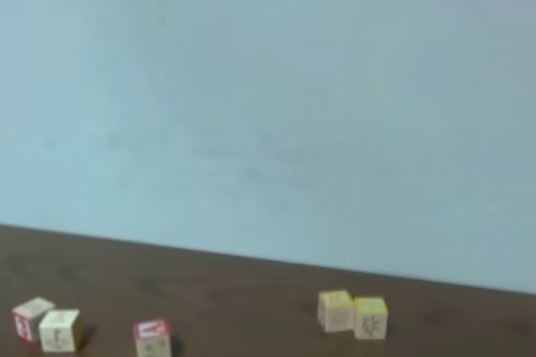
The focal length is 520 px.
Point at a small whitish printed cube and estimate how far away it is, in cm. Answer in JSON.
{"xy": [29, 314], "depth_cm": 49.5}
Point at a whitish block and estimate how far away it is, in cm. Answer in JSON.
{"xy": [61, 330], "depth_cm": 47.6}
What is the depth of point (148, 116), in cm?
64.1
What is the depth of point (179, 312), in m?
0.554
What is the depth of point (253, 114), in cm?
60.2
